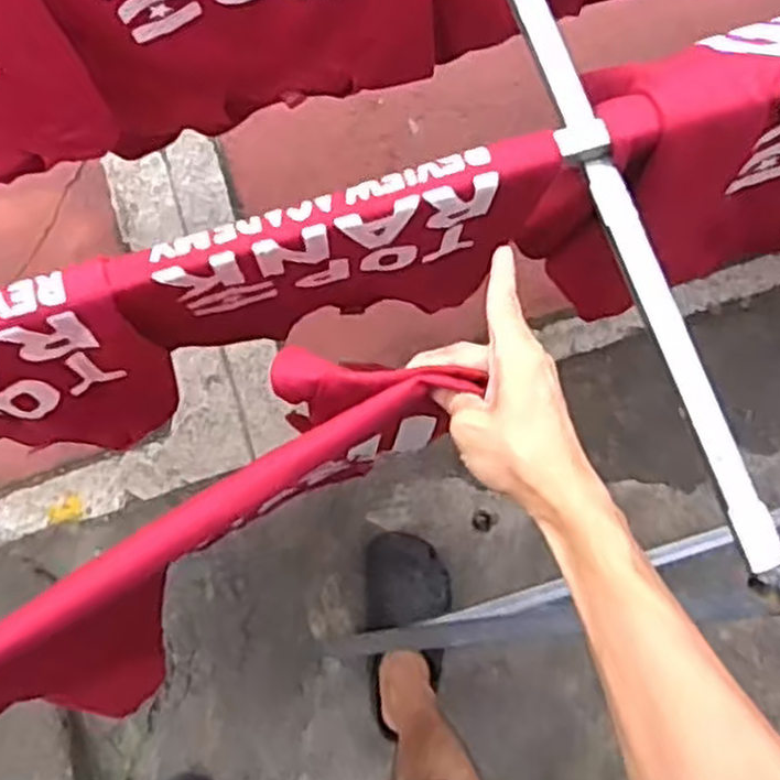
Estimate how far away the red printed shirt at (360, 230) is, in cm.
72.8
